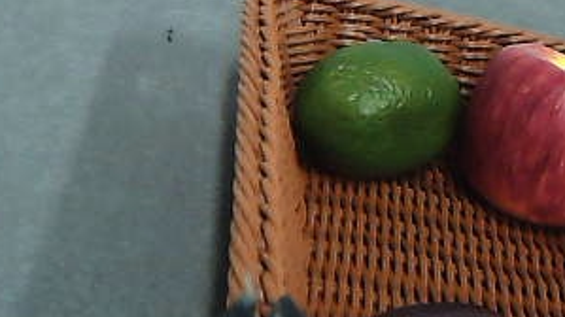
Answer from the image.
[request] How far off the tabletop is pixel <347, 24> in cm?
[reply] 5.1
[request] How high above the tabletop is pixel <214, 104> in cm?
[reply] 0.0
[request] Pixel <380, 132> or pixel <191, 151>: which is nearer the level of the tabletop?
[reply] pixel <191, 151>
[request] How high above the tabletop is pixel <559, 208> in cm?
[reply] 3.4
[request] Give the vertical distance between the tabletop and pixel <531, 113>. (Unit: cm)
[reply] 6.6
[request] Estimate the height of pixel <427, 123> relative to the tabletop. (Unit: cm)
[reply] 4.8
